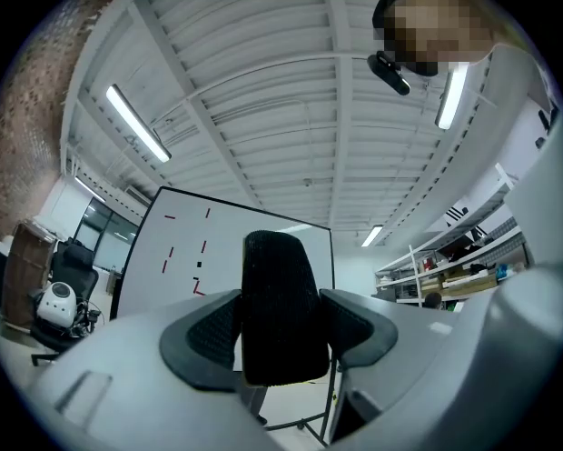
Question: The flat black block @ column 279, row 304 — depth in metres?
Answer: The depth is 0.09 metres.

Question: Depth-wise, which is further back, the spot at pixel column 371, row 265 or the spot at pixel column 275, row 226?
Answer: The more distant is the spot at pixel column 371, row 265.

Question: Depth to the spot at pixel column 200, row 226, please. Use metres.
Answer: 0.67 metres.

